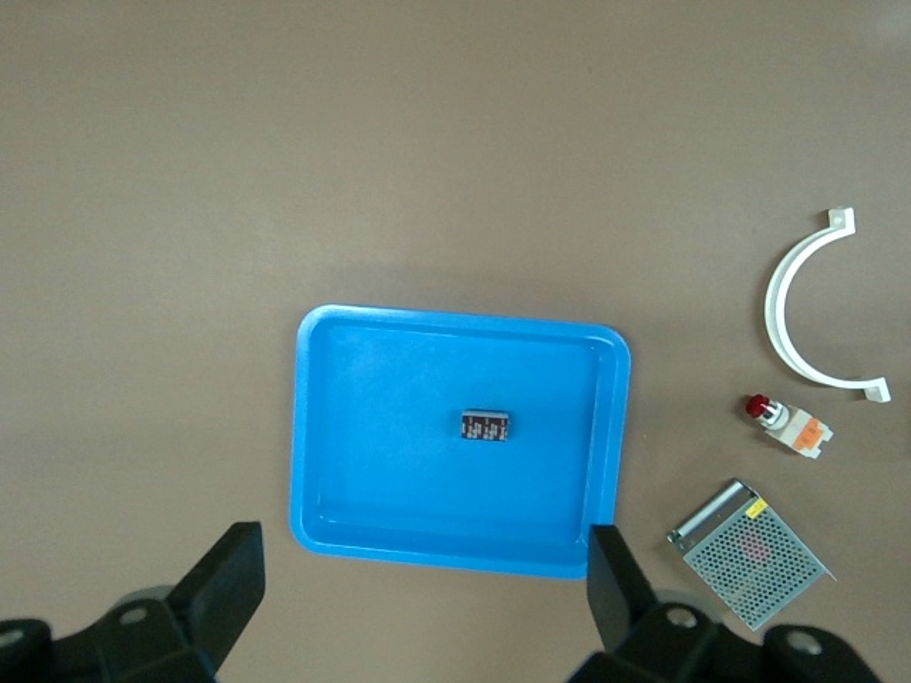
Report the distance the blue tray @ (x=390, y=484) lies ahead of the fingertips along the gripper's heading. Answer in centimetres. 42cm.
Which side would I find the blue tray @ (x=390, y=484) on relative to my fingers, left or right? Left.
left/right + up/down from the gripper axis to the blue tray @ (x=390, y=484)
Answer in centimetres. Left: 7cm; down: 12cm.
